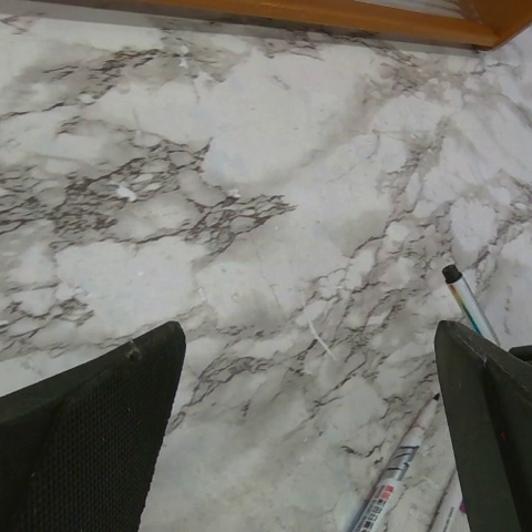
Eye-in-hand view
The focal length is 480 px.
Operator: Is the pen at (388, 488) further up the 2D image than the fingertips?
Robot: Nope.
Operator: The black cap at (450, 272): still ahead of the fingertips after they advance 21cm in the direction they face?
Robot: Nope
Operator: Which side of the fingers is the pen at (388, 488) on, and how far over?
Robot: Approximately 3.6cm right.
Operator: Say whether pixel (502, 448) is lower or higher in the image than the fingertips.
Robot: In the image, pixel (502, 448) appears lower than the fingertips.
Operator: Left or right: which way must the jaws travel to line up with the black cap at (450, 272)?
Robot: I'm going with right.
